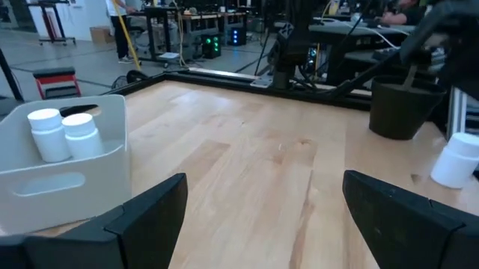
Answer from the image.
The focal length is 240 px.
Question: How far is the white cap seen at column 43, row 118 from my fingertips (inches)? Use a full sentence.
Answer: The separation between the fingertips and the white cap seen at column 43, row 118 measures 14.1 in.

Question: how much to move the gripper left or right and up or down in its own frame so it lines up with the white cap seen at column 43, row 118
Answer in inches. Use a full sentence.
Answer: Aligning the claw with the white cap seen at column 43, row 118 in gripper coordinates takes 11.1 in to the left and 1.3 in down.

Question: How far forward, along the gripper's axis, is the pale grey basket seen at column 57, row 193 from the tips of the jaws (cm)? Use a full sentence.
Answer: Measured along the approach axis, the fingertips are short of the pale grey basket seen at column 57, row 193 by 10.8 cm.

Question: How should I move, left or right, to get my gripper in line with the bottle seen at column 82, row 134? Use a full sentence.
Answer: To line up with the bottle seen at column 82, row 134, the gripper must shift left.

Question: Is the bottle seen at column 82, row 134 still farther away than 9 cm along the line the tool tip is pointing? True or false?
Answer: true

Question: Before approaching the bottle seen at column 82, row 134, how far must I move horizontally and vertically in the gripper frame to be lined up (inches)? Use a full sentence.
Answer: Aligning the claw with the bottle seen at column 82, row 134 in the gripper frame takes 9.1 in to the left and 2.1 in down.

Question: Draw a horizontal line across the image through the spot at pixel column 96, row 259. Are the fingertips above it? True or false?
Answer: True.

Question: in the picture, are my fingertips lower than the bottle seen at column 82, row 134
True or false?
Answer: True.

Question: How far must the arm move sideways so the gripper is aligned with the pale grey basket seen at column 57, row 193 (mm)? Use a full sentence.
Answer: The lateral move that lines the hand up with the pale grey basket seen at column 57, row 193 is 194 mm to the left.

